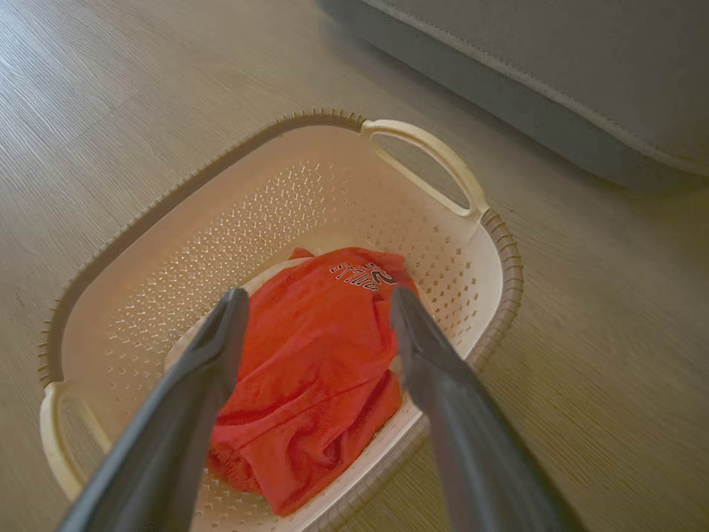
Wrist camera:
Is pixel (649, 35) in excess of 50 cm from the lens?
no
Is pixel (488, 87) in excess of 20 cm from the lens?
yes
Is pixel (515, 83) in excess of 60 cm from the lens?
no
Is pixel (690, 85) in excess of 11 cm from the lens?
yes
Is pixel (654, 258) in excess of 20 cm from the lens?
yes
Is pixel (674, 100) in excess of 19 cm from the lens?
yes
